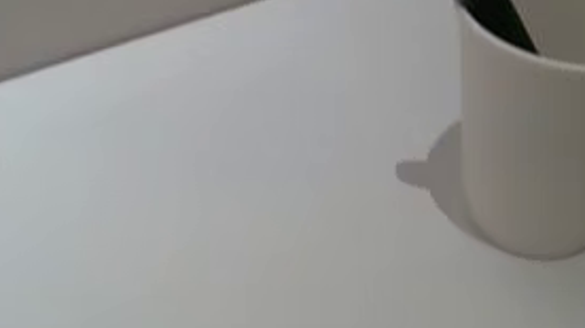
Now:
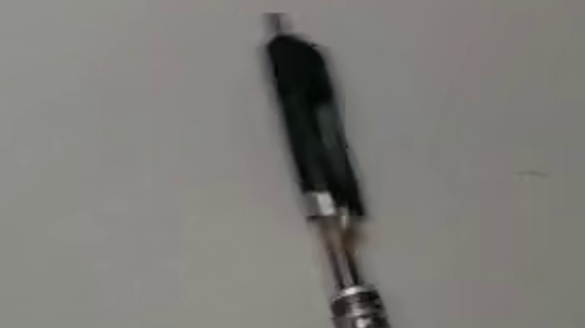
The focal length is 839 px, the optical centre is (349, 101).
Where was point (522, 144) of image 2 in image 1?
out of view
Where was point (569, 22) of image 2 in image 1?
out of view
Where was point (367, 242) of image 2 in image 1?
out of view
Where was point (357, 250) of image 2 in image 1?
out of view
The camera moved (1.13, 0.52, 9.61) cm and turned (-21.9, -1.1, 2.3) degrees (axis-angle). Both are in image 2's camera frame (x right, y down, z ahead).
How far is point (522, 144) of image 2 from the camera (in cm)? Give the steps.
In image 1: out of view, so can't triangulate
Estimated depth ≈ 19.9 cm
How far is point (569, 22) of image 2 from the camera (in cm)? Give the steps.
In image 1: out of view, so can't triangulate
Estimated depth ≈ 21.4 cm
